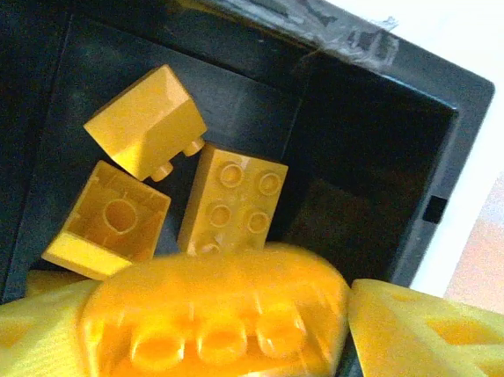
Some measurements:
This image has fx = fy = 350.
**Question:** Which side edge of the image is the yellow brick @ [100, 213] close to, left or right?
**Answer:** left

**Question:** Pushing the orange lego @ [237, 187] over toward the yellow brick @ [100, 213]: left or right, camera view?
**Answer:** left

